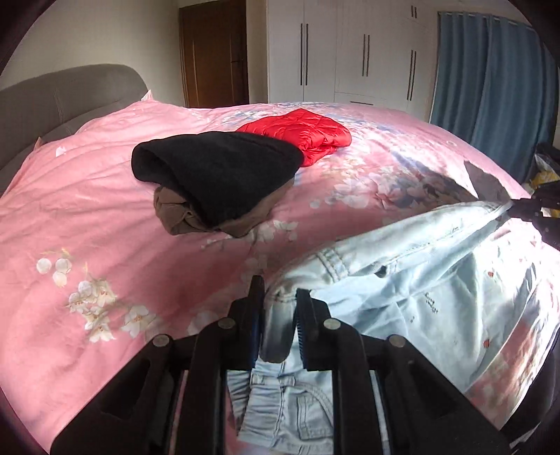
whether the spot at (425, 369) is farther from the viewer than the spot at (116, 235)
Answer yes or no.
No

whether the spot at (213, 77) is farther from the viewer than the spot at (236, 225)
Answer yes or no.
Yes

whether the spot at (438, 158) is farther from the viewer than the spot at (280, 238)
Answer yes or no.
Yes

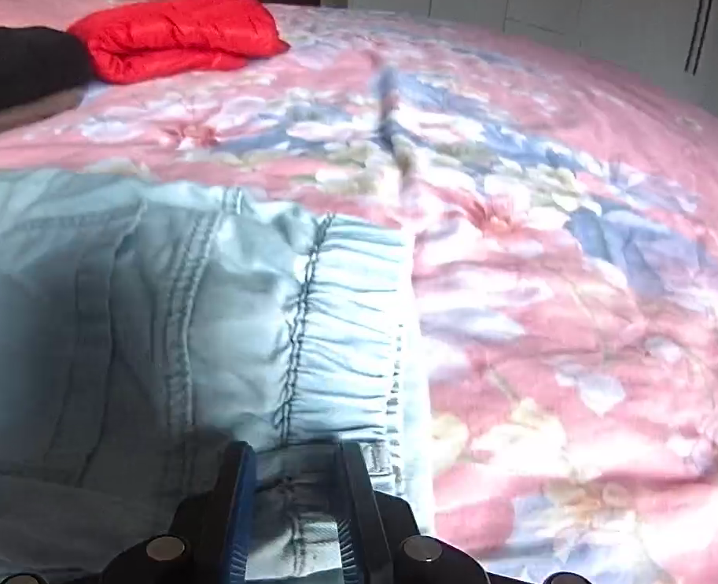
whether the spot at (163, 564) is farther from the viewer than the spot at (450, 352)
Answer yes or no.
No

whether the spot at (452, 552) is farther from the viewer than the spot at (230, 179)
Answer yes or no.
No

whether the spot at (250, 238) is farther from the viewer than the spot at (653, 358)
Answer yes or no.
No

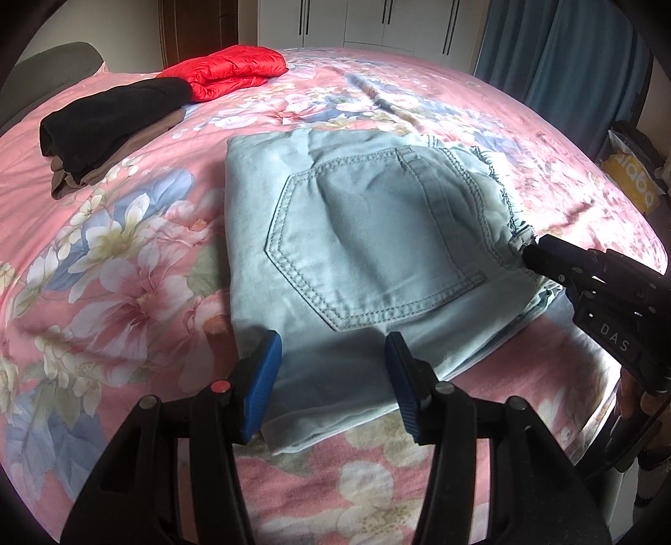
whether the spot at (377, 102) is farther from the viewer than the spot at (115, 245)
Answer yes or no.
Yes

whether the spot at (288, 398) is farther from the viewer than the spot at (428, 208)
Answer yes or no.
No

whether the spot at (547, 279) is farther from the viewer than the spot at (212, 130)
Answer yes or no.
No

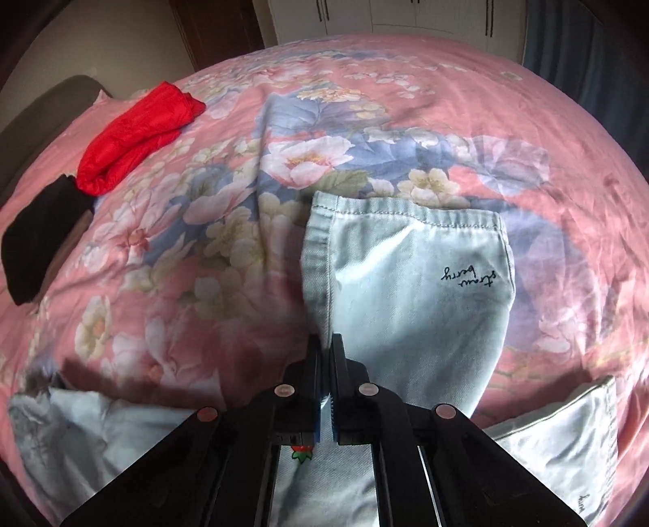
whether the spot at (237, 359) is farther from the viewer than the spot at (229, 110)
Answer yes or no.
No

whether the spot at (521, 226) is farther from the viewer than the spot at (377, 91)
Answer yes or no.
No

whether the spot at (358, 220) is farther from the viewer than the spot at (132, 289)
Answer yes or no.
No

